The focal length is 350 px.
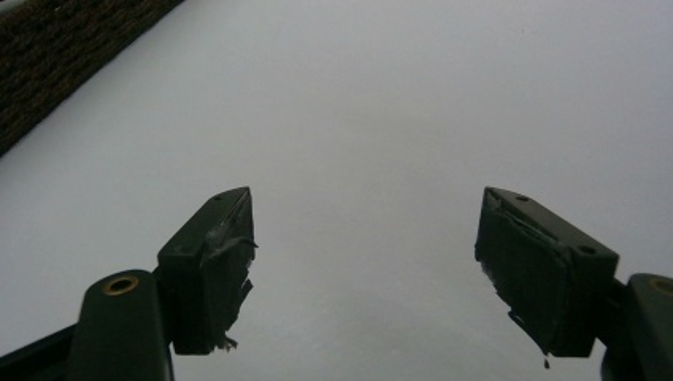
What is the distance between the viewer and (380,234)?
0.190 meters

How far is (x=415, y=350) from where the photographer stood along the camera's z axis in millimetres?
158

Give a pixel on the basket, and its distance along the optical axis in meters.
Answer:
[72, 56], 0.298 meters

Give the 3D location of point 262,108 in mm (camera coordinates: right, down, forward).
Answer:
(-55, -61, 259)

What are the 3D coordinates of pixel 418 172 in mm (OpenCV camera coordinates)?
(49, -11, 206)

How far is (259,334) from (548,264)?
5.67 inches

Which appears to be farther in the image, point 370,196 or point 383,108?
point 383,108

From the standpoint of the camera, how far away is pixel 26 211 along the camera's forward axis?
245mm

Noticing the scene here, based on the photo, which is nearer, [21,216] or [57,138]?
[21,216]

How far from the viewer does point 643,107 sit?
20.3 centimetres

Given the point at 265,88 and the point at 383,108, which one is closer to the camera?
the point at 383,108

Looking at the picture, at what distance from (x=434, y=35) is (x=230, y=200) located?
24.0 cm

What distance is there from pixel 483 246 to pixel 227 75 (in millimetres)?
257

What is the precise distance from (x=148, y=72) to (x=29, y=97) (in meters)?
0.093

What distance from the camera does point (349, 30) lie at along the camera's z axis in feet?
0.953

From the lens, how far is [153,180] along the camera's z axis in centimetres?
24.0

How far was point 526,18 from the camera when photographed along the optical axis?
261 mm

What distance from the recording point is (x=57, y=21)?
0.918 ft
